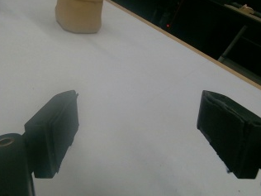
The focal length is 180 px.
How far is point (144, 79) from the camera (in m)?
0.270
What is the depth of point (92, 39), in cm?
32.1
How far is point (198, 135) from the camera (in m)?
0.212
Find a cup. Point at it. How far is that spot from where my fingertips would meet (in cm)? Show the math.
Where the fingertips would meet: at (137, 107), depth ≈ 11.2 cm
Cup: at (77, 14), depth ≈ 29.6 cm
Ahead = object depth − fingertip depth = 29.6 − 11.2 = 18.4 cm
Right of the fingertips ≈ -8.4 cm
Down from the fingertips ≈ -14.2 cm
Total distance = √(ahead² + right² + down²) = √(18.4² + (-8.4)² + (-14.2)²) = 24.7 cm
